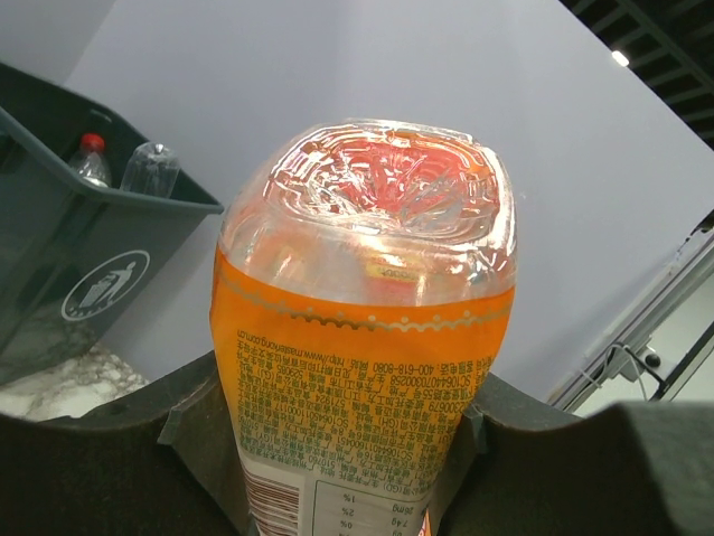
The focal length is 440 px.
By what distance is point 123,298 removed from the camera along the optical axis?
26.28 inches

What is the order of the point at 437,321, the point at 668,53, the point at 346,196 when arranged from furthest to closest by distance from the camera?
the point at 668,53, the point at 346,196, the point at 437,321

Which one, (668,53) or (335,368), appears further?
(668,53)

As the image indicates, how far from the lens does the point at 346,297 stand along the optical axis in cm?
8.2

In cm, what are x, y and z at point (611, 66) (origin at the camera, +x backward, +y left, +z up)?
(-69.0, -40.5, 32.0)

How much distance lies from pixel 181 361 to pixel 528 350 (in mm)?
635

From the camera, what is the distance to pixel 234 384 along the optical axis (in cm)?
8.7

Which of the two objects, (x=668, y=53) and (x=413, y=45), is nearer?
(x=413, y=45)

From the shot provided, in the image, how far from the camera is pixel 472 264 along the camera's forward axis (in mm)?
87

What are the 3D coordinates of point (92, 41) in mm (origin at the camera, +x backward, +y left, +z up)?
(-751, 453, 387)

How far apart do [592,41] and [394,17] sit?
0.316 m

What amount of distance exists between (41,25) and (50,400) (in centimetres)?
55.8

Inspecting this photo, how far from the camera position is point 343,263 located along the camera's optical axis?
85mm

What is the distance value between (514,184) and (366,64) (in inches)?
12.35

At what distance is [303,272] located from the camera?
0.085m

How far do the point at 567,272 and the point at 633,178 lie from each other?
0.184 metres

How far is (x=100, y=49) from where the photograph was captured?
2.467 feet

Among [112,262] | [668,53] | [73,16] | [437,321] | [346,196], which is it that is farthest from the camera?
[668,53]

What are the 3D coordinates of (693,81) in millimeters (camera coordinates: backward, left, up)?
(-2571, -1997, 1109)

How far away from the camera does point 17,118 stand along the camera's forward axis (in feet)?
1.974

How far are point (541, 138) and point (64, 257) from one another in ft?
2.275

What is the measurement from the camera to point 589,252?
2.415ft
